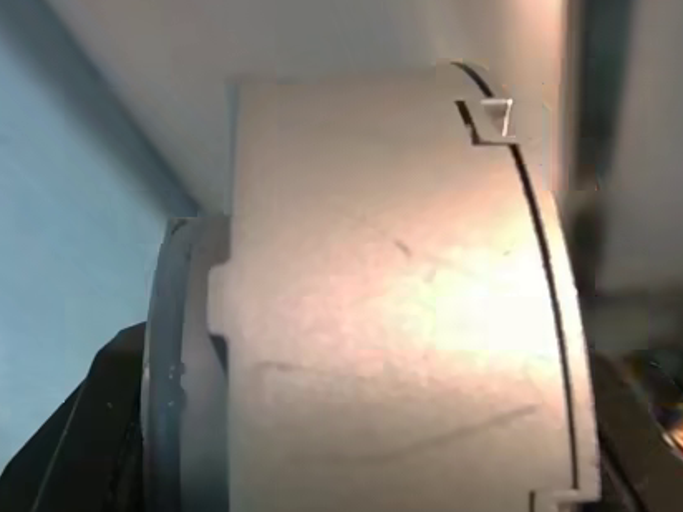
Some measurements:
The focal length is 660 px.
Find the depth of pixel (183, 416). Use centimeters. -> About 6.3 centimetres.
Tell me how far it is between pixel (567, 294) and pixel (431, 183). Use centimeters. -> About 1.7 centimetres.
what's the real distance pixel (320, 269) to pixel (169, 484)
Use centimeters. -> About 2.7 centimetres.
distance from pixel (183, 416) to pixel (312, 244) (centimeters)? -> About 2.1 centimetres.
